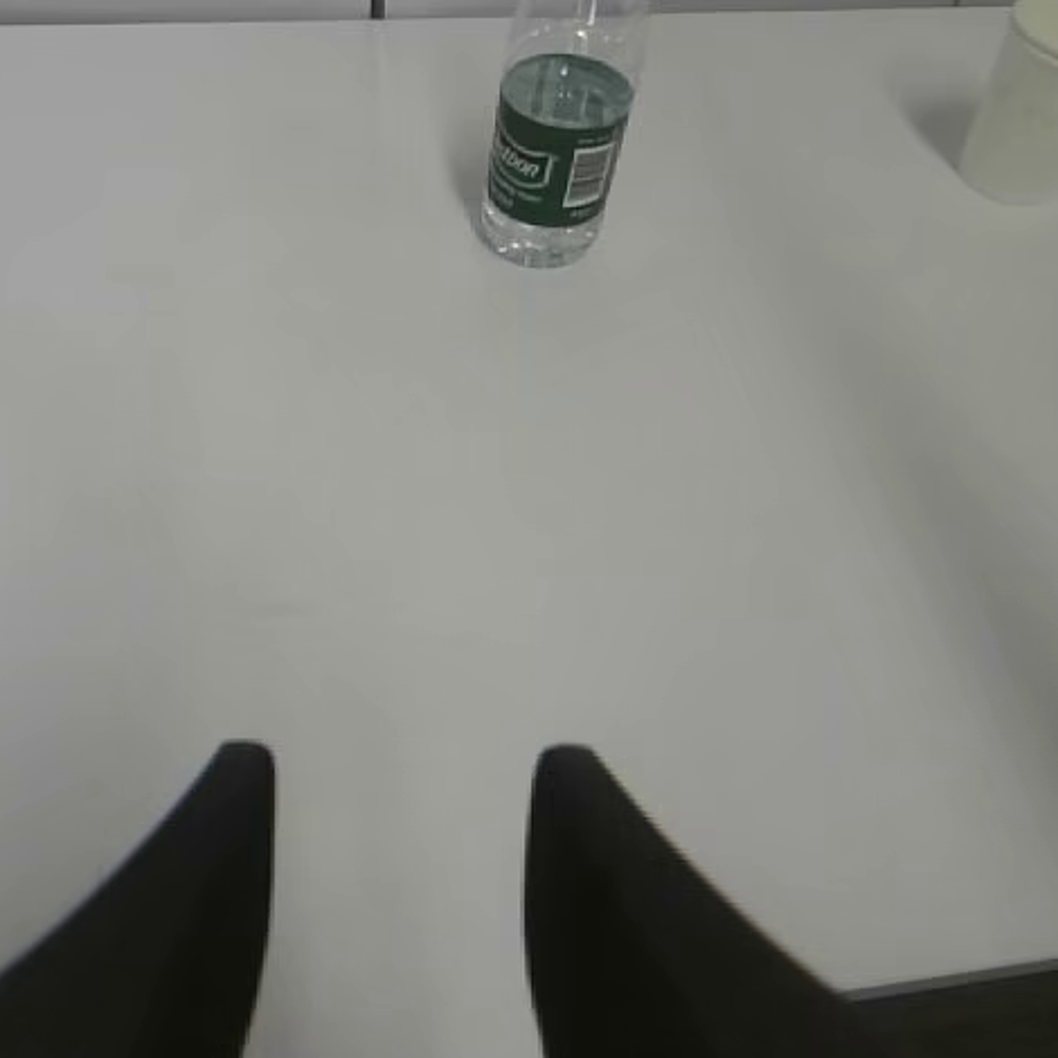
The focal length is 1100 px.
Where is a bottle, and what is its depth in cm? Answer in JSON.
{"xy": [575, 55], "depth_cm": 40.6}
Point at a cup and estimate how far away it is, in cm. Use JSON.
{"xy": [1045, 118], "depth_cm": 52.2}
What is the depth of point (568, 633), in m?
0.388
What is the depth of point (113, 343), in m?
0.469
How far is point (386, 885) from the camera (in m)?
0.330
